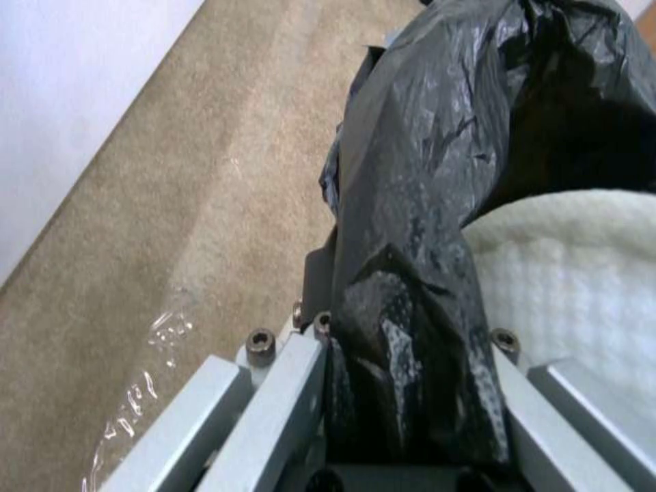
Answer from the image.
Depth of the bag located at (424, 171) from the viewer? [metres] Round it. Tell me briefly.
From the lens, the bag located at (424, 171) is about 0.10m away.
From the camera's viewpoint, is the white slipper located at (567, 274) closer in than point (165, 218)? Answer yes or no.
Yes
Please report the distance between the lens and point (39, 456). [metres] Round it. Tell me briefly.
Point (39, 456) has a depth from the camera of 0.31m.
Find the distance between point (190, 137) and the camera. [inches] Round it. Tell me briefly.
The range from the camera to point (190, 137) is 20in.
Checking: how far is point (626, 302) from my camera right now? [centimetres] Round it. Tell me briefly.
Point (626, 302) has a depth from the camera of 11cm.
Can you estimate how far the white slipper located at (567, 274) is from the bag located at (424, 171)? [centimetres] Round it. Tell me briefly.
distance from the bag located at (424, 171) to the white slipper located at (567, 274) is roughly 7cm
